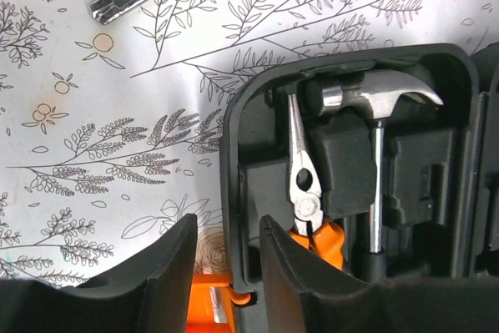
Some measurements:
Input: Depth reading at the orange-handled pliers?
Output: About 17.5 centimetres.
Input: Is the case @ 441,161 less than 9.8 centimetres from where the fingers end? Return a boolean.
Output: False
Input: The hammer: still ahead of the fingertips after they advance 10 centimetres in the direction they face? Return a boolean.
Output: False
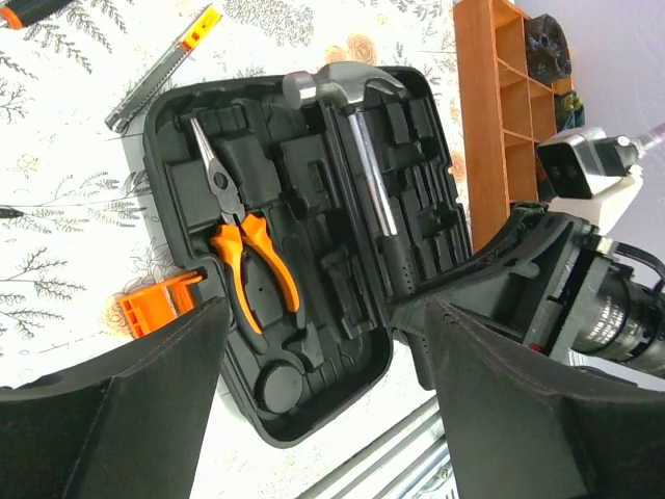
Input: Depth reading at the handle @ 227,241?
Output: About 26.4 centimetres.
